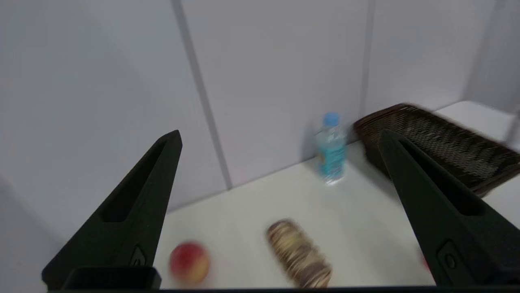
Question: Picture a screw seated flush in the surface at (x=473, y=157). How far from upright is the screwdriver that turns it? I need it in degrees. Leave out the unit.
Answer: 79

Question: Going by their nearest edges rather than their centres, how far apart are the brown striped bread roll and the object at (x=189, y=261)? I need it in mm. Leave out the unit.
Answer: 114

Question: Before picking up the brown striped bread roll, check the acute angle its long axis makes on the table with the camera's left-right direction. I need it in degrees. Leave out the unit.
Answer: 64

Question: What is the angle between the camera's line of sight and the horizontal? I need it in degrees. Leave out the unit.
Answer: 35

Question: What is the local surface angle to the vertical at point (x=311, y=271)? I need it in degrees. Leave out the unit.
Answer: 76

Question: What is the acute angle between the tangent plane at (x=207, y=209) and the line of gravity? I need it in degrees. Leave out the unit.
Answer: 90

